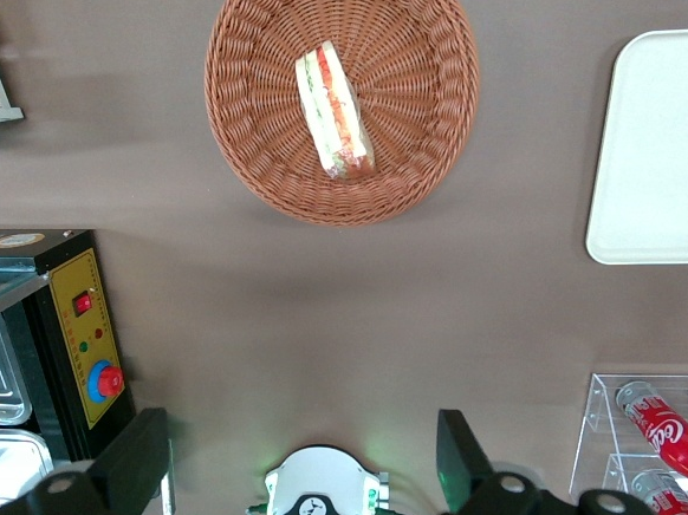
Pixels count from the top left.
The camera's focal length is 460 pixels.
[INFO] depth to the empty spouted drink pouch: not in the image
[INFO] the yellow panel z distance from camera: 590 mm
